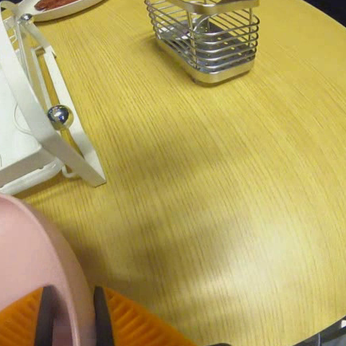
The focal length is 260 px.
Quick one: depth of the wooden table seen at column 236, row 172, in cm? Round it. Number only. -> 20
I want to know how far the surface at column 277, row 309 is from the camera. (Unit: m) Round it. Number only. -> 0.15
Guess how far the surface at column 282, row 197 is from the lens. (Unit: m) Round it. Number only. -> 0.19
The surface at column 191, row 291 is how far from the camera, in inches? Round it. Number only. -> 6
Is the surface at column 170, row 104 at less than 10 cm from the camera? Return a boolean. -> false
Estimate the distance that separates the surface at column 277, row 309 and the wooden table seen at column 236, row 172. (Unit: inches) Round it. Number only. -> 5
